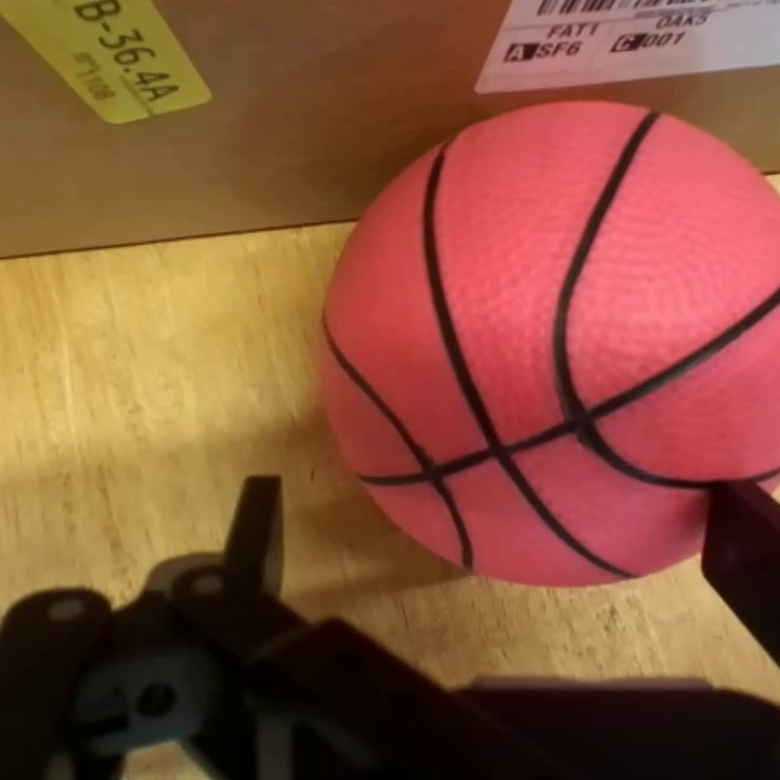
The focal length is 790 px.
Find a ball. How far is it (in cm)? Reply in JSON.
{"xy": [573, 364], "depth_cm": 14.2}
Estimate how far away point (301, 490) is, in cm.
24.3
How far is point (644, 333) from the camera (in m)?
0.14
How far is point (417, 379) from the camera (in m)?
0.15
